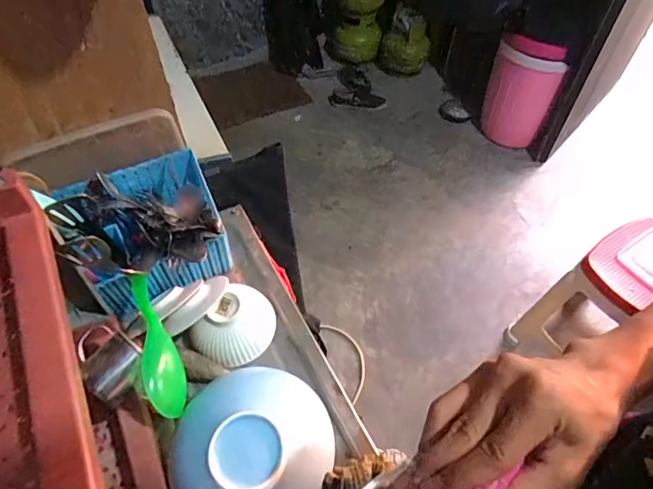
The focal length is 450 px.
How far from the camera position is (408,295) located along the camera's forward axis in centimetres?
156.2

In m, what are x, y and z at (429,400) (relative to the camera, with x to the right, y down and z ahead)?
(0.314, 0.477, 1.378)

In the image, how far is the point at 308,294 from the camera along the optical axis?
1.554 meters

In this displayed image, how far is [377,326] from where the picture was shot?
146.5 centimetres

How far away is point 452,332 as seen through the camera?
4.906 ft

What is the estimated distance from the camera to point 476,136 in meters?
2.041

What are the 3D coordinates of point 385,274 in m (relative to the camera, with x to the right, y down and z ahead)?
(0.207, 0.107, 1.589)

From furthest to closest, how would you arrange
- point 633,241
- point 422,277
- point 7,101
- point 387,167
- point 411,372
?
point 387,167, point 422,277, point 411,372, point 633,241, point 7,101

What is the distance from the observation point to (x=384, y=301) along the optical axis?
1.536m

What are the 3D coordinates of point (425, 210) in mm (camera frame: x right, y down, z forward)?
(391, -131, 1766)

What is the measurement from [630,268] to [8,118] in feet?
4.216

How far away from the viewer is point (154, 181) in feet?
1.887

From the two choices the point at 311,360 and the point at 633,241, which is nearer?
the point at 311,360

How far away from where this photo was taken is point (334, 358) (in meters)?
1.368

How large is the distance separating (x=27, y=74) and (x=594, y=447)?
562mm

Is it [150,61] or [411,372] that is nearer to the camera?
[150,61]

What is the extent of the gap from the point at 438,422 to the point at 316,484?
0.829 feet

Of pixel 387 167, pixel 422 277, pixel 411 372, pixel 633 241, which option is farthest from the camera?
pixel 387 167

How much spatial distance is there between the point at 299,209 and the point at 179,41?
0.912 m

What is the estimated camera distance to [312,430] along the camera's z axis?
488 mm

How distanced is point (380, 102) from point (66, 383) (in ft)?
6.260

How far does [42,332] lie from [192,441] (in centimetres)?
20.8

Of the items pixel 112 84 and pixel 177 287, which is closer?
pixel 112 84
